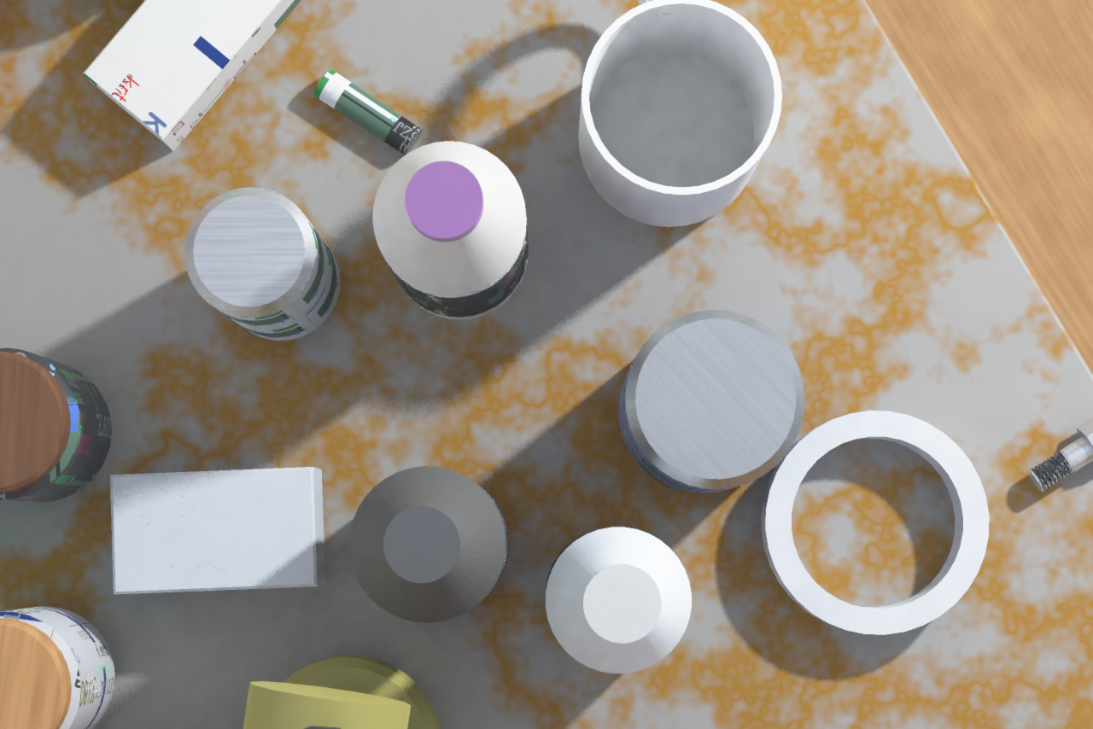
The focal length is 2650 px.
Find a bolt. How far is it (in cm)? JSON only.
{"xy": [1066, 458], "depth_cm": 118.0}
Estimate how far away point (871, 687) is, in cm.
118.8
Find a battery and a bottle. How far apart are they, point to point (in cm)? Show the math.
Battery: at (367, 112), depth: about 119.1 cm
Bottle: at (428, 544), depth: about 103.5 cm
Gap in the image plane: about 18.7 cm
Depth gap = 119.1 - 103.5 = 15.6 cm
Straight-line distance = sqrt(gap in the image plane^2 + depth gap^2) = sqrt(18.7^2 + 15.6^2) = 24.4 cm
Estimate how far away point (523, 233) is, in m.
1.071
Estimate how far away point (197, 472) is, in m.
1.150
